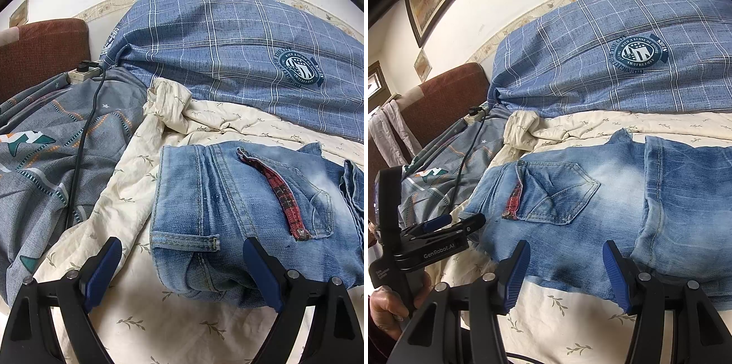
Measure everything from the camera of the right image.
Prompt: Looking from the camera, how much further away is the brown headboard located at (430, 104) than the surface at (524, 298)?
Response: Roughly 492 mm.

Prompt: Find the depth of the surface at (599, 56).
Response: Roughly 360 mm.

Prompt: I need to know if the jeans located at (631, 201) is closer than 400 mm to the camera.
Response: yes

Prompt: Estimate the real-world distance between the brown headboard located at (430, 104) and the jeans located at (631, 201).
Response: They're about 941 mm apart.

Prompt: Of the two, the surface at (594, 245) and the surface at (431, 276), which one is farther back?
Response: Probably the surface at (431, 276).

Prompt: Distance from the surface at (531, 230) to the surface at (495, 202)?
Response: approx 84 mm

